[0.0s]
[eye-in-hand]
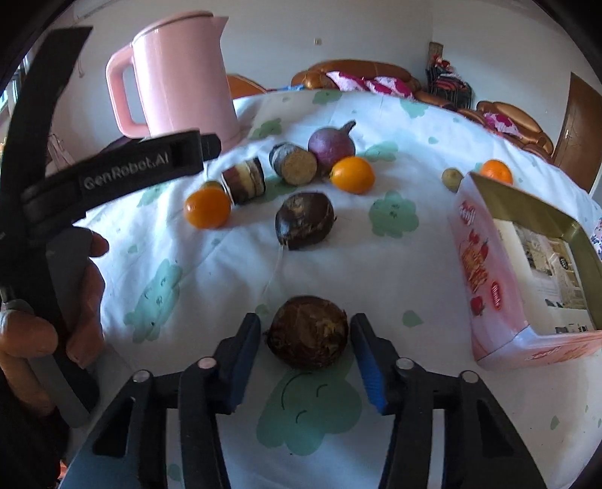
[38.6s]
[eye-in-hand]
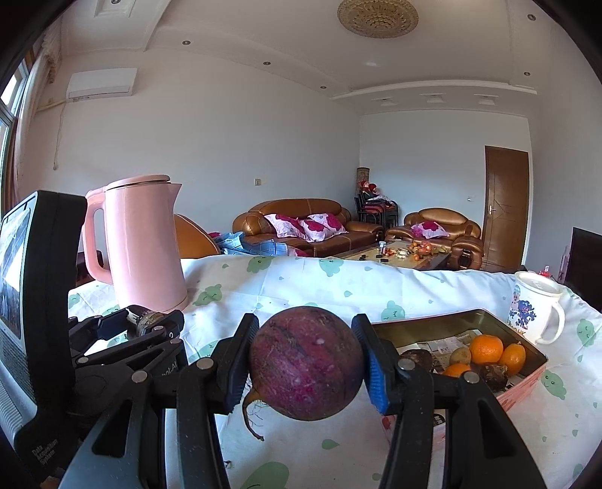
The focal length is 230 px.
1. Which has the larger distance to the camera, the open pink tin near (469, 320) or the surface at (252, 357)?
the open pink tin near (469, 320)
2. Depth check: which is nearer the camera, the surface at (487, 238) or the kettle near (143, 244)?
the kettle near (143, 244)
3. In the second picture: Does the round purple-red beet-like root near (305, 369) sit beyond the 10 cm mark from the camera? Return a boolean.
false
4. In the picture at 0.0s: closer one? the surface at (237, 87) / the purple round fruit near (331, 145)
the purple round fruit near (331, 145)
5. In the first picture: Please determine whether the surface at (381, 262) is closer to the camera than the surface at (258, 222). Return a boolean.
true
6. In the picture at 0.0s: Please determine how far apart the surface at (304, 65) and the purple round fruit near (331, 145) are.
about 277.5 cm
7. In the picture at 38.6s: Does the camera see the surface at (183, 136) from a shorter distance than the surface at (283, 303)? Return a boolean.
false
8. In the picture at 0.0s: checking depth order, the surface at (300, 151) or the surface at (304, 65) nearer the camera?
the surface at (300, 151)
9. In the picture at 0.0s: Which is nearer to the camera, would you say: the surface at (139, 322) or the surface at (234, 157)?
the surface at (139, 322)
